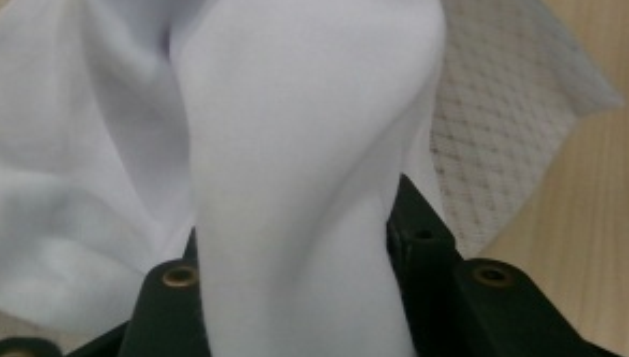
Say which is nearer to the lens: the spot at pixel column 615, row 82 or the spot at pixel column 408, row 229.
the spot at pixel column 408, row 229
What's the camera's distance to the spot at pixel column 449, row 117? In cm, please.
about 22.1 centimetres
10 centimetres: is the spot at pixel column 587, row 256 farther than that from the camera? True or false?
true
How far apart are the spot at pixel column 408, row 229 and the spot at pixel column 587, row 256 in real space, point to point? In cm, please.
about 14.9 centimetres
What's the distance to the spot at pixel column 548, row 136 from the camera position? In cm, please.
about 22.8 centimetres
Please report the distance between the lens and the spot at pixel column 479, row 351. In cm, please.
about 6.5 centimetres
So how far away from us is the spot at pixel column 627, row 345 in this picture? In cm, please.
about 18.5 centimetres
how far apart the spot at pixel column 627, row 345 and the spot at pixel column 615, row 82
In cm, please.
about 13.6 centimetres
